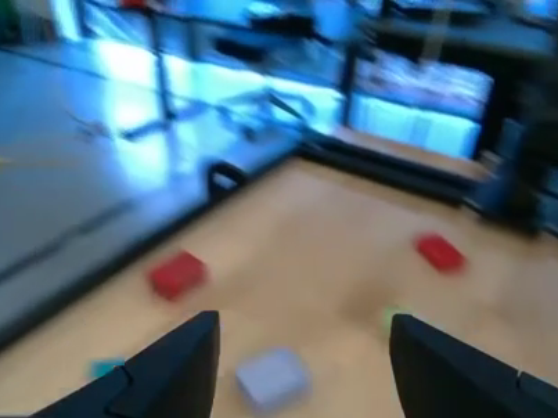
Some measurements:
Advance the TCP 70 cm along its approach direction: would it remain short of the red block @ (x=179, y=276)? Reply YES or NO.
NO
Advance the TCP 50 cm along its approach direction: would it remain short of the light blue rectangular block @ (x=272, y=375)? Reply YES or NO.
NO
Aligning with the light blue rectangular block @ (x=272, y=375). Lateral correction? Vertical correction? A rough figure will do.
0 cm to the left and 18 cm down
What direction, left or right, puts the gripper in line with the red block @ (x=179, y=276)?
Left
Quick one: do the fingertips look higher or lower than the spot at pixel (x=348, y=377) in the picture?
Higher
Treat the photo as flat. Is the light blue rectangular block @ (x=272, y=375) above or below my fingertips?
Below
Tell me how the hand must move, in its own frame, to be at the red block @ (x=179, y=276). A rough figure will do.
11 cm to the left, 14 cm down and 37 cm forward
